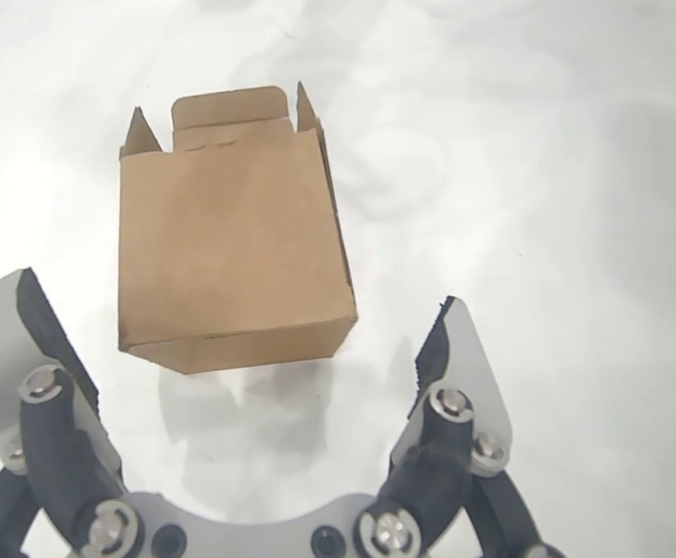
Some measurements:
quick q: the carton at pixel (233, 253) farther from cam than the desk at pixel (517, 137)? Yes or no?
No
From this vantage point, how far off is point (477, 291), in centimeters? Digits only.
22.2
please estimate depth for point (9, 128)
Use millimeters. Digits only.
228
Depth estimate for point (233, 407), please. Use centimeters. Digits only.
18.4
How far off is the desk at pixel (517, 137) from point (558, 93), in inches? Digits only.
2.1
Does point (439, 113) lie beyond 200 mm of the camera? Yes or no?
Yes
